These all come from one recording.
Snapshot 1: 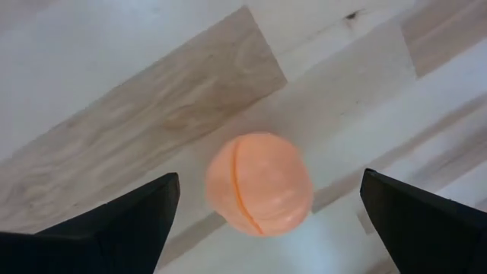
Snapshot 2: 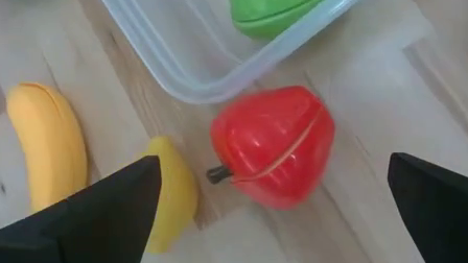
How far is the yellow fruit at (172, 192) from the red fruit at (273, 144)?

6.3 cm

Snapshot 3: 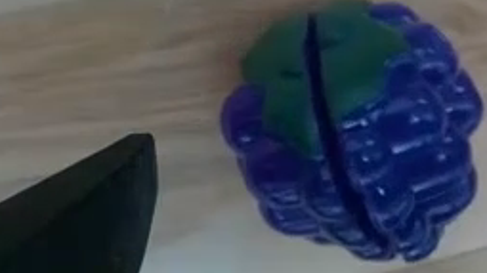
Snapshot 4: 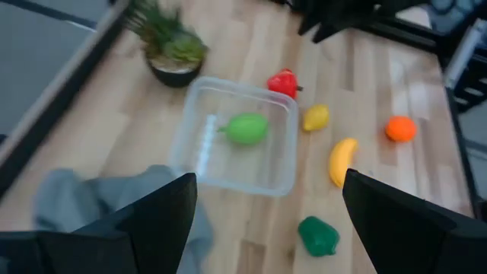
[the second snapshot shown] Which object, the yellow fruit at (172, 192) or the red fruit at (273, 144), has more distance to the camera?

the yellow fruit

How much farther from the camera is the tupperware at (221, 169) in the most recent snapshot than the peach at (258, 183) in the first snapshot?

28.8 cm

